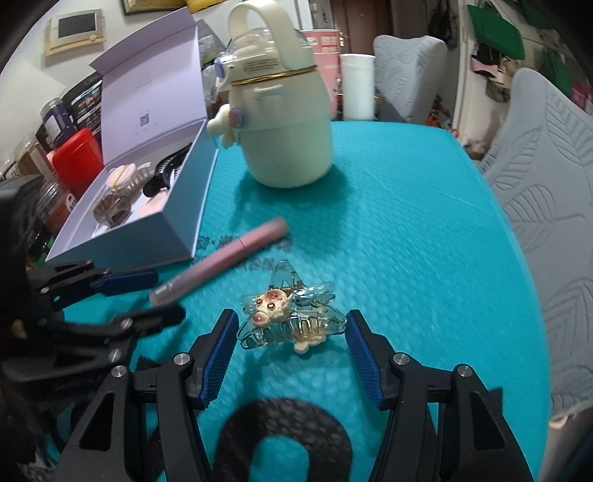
[INFO] sensor-to-spot at (163,89) distance: 25.8 cm
[INFO] the spot at (234,428) to the spot at (445,194) dist: 26.8 cm
[INFO] depth to the spot at (164,134): 28.3 cm
[INFO] depth at the spot at (334,332): 11.5 cm
[INFO] camera distance the spot at (148,289) minus the spot at (158,332): 5.5 cm
